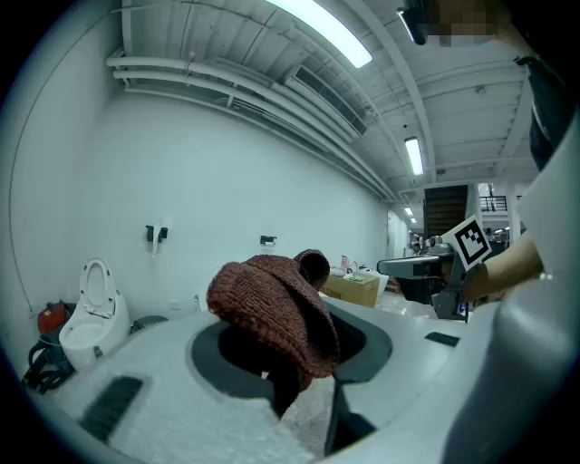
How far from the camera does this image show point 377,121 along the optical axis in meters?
1.484

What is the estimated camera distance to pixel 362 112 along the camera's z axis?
4.544 feet

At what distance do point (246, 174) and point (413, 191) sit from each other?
4.343m

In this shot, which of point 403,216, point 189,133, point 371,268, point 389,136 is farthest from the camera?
point 403,216

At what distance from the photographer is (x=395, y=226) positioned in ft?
14.827

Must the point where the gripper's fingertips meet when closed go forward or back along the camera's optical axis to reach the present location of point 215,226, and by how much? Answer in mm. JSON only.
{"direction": "forward", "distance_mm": 1175}

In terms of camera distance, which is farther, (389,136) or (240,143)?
(389,136)

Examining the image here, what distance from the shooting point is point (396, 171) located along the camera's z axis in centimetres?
270.3

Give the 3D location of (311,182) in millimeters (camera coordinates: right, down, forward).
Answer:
(346, -766, 2063)

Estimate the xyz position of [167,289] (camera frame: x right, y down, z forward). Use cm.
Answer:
(-116.4, 55.8, 98.6)

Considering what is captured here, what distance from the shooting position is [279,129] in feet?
5.364

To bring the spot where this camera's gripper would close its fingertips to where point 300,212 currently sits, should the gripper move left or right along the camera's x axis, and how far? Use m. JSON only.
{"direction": "right", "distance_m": 0.151}

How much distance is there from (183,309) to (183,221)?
0.886 metres

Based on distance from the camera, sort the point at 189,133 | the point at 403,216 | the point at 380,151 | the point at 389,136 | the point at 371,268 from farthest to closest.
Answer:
the point at 403,216
the point at 371,268
the point at 380,151
the point at 389,136
the point at 189,133

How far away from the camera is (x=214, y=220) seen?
1279mm

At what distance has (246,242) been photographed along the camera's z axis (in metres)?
1.477

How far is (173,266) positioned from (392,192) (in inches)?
188.39

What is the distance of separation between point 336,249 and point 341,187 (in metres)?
1.234

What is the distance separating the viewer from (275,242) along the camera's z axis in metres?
1.698

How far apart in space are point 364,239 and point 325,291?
202.4cm

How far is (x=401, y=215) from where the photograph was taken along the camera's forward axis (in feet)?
14.477

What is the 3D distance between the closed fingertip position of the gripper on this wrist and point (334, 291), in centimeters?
182.2

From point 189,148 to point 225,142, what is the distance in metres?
0.393

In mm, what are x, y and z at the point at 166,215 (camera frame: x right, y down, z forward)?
(-1138, -148, 1009)

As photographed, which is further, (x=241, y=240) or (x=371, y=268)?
(x=371, y=268)

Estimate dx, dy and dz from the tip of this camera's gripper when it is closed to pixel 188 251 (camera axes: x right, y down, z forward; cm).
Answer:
(-97.8, 14.1, 101.9)

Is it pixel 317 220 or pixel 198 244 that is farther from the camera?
pixel 317 220
